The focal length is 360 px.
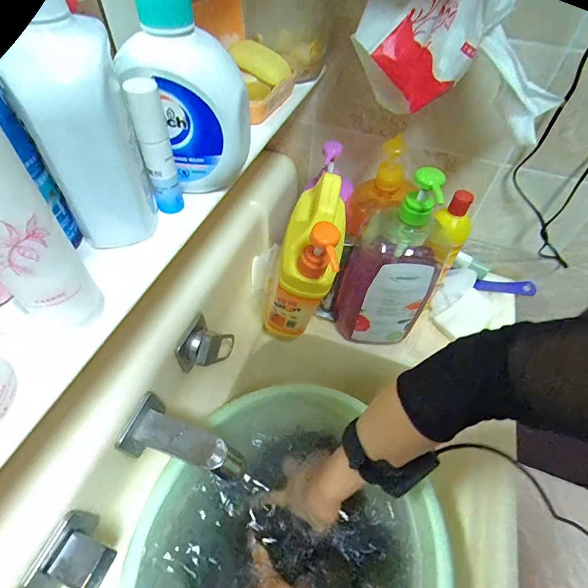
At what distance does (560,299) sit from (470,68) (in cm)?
50.5

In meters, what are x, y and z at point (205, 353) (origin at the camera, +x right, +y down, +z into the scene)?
(-0.108, 0.072, 0.435)

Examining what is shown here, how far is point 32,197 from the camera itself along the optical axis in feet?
0.552

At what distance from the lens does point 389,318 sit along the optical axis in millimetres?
522

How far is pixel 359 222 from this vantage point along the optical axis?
20.79 inches

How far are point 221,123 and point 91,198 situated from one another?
0.105m

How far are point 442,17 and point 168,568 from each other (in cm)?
61.8

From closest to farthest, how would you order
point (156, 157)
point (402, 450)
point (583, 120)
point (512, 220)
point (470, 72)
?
1. point (156, 157)
2. point (402, 450)
3. point (470, 72)
4. point (583, 120)
5. point (512, 220)

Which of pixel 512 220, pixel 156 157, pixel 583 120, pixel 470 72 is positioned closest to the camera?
pixel 156 157

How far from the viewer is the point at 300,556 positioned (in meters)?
0.411

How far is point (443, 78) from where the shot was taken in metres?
0.375

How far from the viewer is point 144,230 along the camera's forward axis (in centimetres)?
27.3

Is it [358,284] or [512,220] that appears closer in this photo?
[358,284]

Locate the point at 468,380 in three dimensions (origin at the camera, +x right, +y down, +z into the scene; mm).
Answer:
(153, 76, 313)

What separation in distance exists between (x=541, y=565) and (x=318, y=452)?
1102mm

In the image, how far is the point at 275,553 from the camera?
1.369ft

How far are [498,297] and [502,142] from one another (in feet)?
0.905

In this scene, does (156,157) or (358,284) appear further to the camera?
(358,284)

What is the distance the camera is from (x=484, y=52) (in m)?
0.344

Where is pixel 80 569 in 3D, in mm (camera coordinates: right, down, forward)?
(-185, 239, 311)

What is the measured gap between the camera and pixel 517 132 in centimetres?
46.5

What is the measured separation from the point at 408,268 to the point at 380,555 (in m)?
0.339

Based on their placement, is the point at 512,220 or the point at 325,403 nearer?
the point at 325,403
